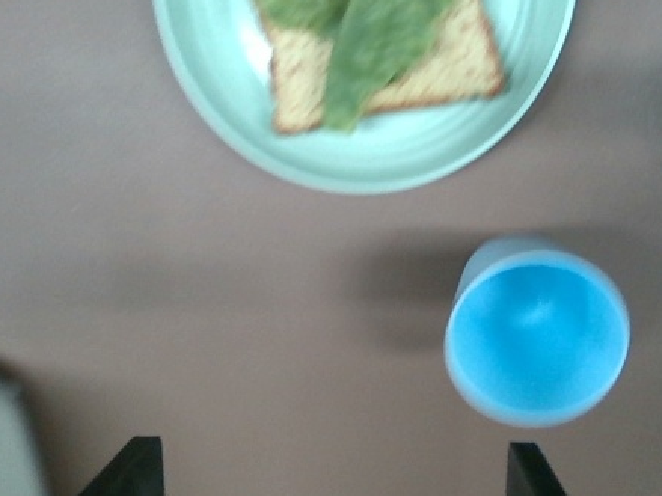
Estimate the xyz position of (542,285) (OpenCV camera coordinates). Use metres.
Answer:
(0.118, 0.021, 0.318)

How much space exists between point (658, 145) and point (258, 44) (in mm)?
213

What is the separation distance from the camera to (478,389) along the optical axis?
0.867 feet

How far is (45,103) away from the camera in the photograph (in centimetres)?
33.7

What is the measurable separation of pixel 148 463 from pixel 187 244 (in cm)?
21.3

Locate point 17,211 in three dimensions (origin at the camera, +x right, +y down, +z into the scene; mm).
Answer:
(-185, -21, 357)

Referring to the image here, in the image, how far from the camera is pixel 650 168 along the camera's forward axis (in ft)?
0.969

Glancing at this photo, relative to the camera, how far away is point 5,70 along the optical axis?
336mm

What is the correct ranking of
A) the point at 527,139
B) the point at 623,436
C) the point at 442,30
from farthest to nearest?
the point at 623,436
the point at 527,139
the point at 442,30

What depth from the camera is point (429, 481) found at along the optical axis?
36.5cm

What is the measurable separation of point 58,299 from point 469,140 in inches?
10.36

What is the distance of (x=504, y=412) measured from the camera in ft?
0.850

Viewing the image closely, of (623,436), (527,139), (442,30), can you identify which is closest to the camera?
(442,30)

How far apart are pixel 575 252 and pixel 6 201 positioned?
0.329 m

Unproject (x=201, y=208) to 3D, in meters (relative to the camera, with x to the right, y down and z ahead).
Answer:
(-0.073, -0.022, 0.340)

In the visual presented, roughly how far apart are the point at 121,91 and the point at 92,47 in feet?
0.088

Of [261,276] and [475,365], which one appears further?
[261,276]

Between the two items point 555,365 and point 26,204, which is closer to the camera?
point 555,365

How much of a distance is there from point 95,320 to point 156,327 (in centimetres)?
3.8

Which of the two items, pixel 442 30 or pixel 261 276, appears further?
pixel 261 276

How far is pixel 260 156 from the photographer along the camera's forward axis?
11.82 inches

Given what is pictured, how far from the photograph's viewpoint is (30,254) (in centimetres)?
36.3

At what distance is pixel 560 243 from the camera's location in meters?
0.313
